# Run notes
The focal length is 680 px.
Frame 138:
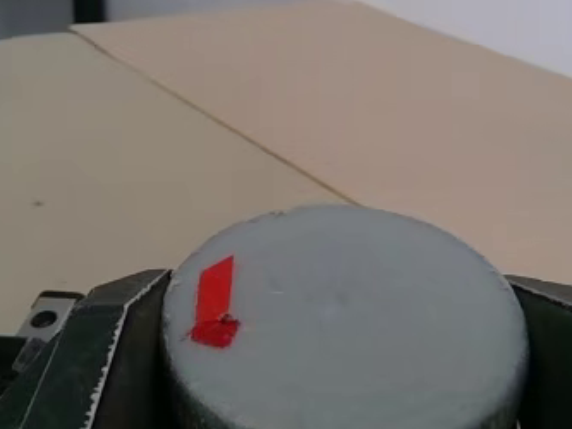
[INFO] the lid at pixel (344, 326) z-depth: 3.3 inches.
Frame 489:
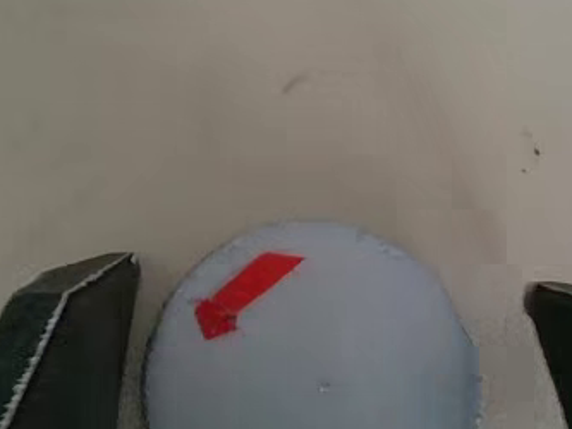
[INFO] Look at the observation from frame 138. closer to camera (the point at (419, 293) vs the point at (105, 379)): The point at (105, 379).
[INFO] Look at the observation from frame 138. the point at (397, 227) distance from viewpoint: 3.9 inches.
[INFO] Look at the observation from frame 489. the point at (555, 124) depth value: 5.0 inches.
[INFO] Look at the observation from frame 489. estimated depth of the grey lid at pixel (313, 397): 3.5 inches.
